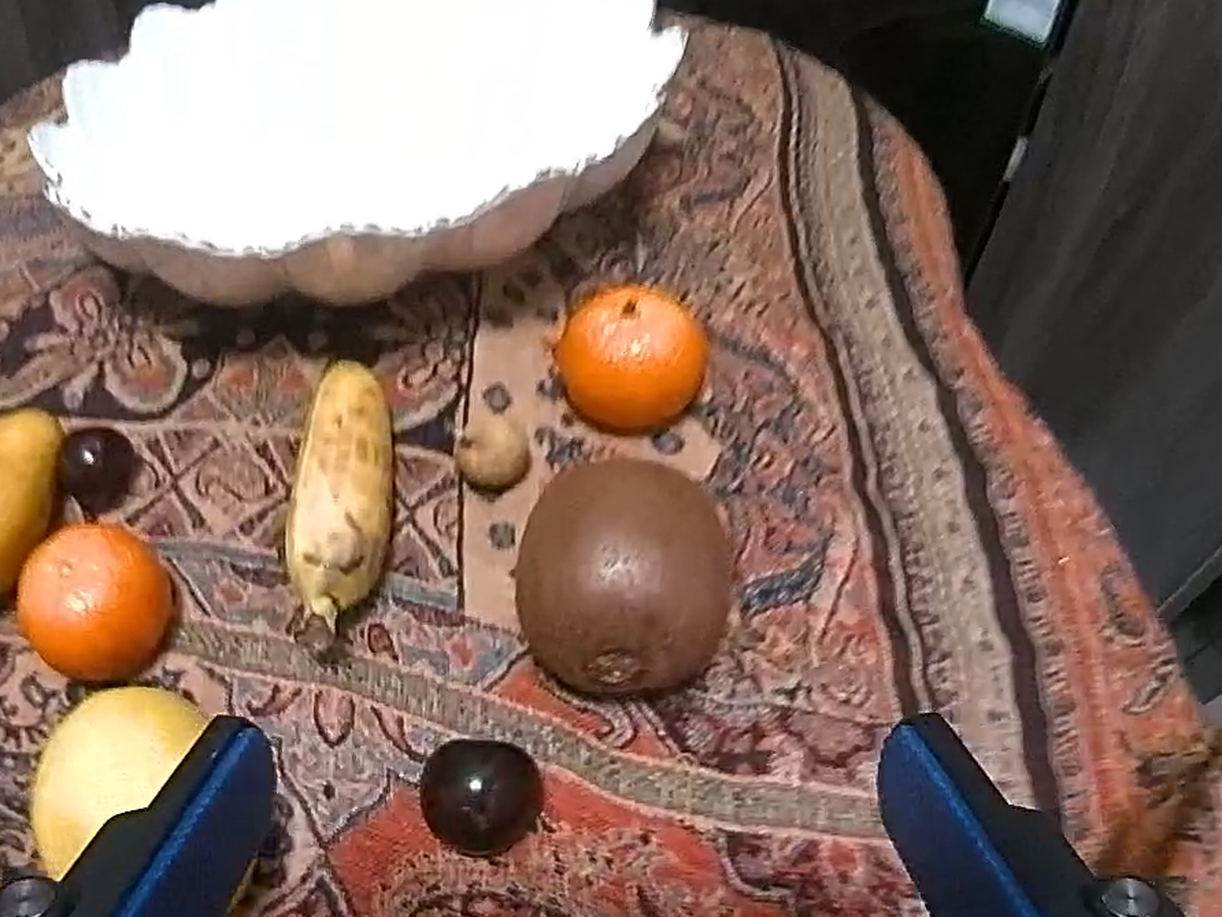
If rows were numbered upward starting from the bottom edge, which of the small tan fruit at x=493, y=450 or the dark plum would be in a higher-numbered row?
the small tan fruit
Which way must the camera pan, right or left, for the white scalloped bowl at x=356, y=170 to arrive at the middle of the frame?
left
Sweeping a ruler's edge bottom-to-top across the picture, which object does it meet first, the small tan fruit at x=493, y=450 or the dark plum?
the dark plum
A card covers exactly one half of the image, left or right. Which half must it be if the part of the white scalloped bowl at x=356, y=170 is hidden?
left
